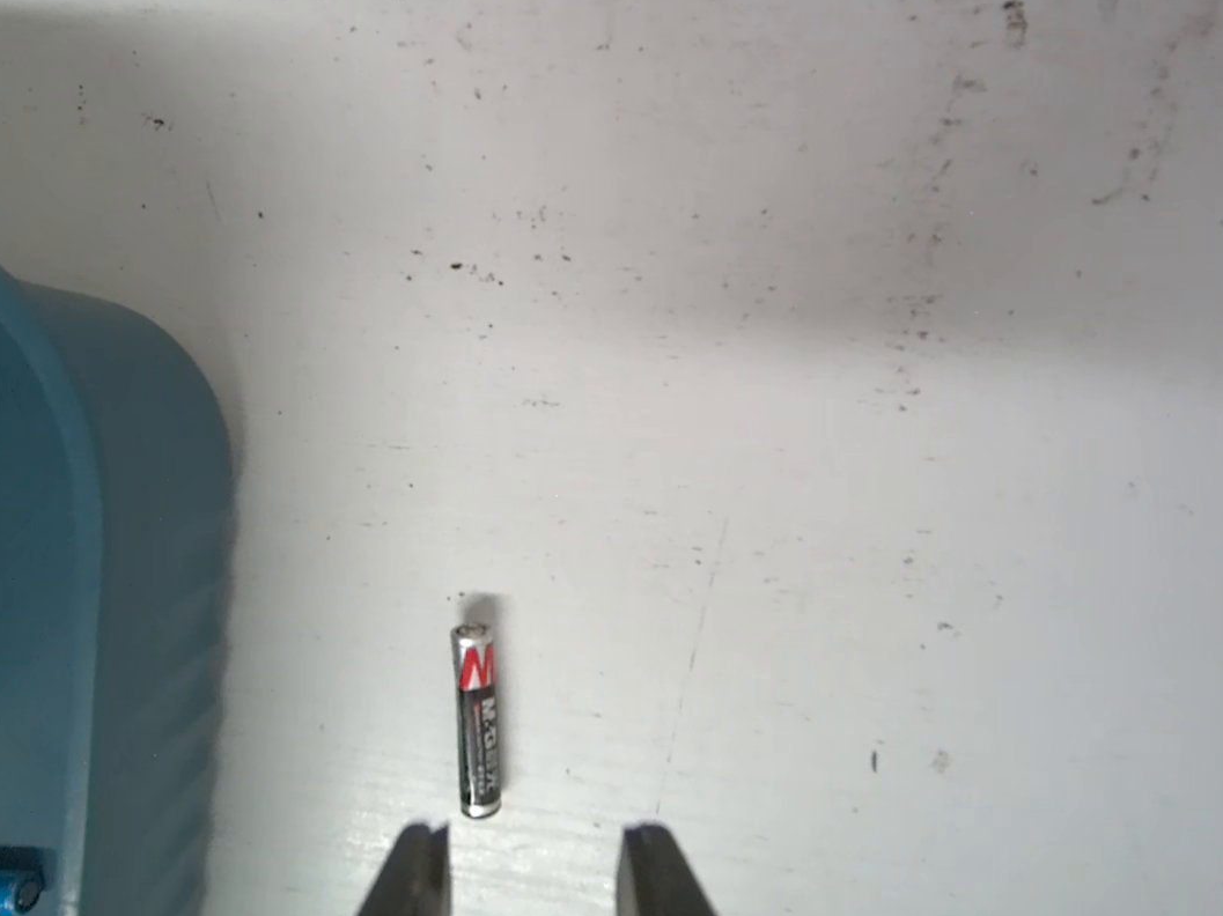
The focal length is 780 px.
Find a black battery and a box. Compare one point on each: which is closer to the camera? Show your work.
Black battery: at (480, 719), depth ≈ 18.4 cm
Box: at (123, 576), depth ≈ 14.2 cm
Depths: 14.2 < 18.4
Answer: box
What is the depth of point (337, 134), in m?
0.189
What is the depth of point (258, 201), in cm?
19.4
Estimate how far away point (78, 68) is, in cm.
20.0
